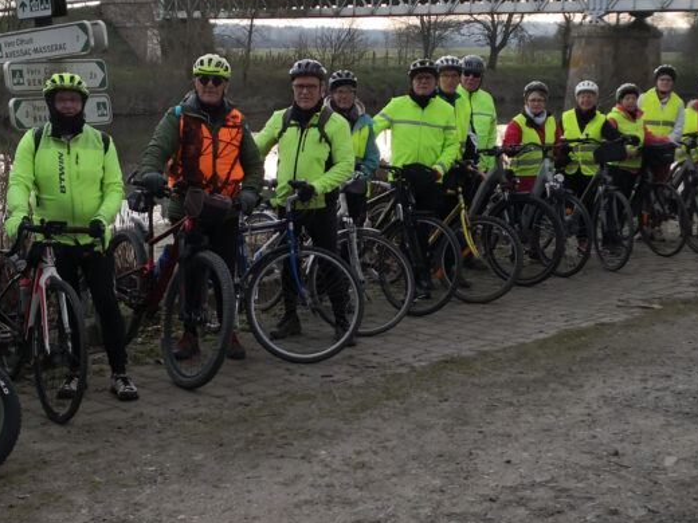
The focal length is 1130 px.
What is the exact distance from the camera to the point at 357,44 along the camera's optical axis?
29.5m

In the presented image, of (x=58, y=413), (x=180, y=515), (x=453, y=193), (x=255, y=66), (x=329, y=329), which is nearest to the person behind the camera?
(x=180, y=515)

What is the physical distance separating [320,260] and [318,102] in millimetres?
1172

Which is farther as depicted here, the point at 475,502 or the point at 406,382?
the point at 406,382

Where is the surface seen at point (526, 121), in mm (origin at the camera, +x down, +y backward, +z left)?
(-1328, -10939, -1667)

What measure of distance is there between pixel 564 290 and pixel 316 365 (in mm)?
3488

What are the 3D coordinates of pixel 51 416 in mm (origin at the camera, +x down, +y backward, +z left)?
(815, -5806, 1557)

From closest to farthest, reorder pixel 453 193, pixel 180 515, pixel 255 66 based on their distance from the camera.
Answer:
pixel 180 515 → pixel 453 193 → pixel 255 66

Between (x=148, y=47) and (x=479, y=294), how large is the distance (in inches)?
2118

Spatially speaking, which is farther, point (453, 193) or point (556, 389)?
point (453, 193)

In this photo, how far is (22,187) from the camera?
5.81 m

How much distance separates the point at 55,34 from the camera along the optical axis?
741 centimetres

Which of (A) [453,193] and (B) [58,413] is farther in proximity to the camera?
(A) [453,193]

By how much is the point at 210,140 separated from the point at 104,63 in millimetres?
1648

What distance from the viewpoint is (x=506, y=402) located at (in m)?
6.28

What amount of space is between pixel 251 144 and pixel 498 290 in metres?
3.08

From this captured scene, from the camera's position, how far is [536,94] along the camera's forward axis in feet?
35.9

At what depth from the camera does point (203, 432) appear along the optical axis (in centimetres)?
573

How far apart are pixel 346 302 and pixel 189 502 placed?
2.68 m

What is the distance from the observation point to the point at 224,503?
4.67 meters

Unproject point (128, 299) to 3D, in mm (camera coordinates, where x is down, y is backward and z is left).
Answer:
(249, -7245, 1433)

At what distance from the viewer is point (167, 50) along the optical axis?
171 ft

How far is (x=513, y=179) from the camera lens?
10710mm
